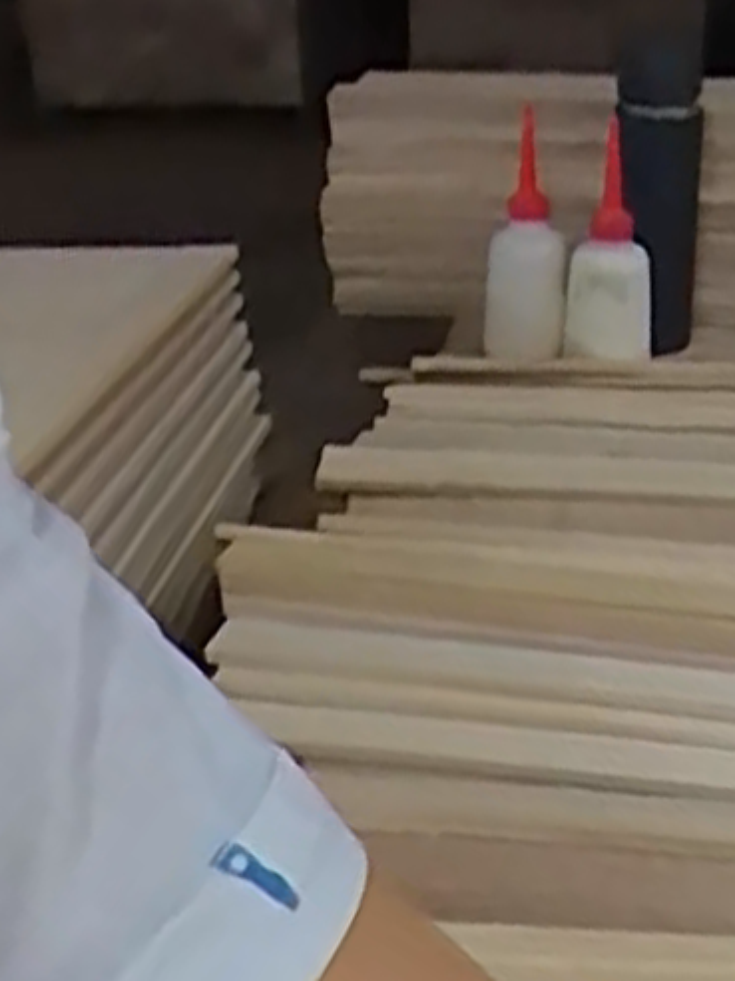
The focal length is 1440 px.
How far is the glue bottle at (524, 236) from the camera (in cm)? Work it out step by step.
Opposite edges: (530, 104), (514, 362)
Real size ≈ 19.4 cm
Size in pixels = √((530 − 514)² + (362 − 104)²) = 258 px
Depth = focal length × real size / size in pixels = 1440 × 19.4 / 258 = 108.3 cm
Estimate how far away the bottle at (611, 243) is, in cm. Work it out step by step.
Opposite edges: (614, 113), (612, 361)
Real size ≈ 17.8 cm
Size in pixels = √((614 − 612)² + (361 − 113)²) = 248 px
Depth = focal length × real size / size in pixels = 1440 × 17.8 / 248 = 103.4 cm
